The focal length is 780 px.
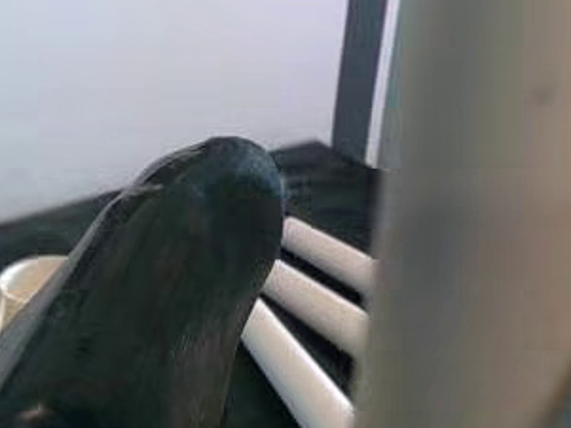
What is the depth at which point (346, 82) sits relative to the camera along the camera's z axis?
3.023 ft

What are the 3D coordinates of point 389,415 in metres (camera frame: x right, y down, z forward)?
(0.013, 0.025, 0.097)

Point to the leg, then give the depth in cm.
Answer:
[535, 139], 8.2 cm

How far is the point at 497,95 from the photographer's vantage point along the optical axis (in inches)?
3.22

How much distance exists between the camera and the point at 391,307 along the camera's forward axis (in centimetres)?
9.6

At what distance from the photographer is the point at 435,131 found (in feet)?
0.289

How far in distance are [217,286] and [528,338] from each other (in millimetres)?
36

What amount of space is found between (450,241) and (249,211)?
0.079ft

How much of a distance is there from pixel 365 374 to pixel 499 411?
0.020m

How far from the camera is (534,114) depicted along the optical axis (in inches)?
3.19

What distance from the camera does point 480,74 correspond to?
0.270 feet

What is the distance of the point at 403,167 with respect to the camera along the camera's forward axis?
94mm

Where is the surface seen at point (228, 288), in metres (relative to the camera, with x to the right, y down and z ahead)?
(-0.006, 0.008, 0.086)

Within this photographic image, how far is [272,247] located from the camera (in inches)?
3.90

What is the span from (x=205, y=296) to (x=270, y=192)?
23 mm
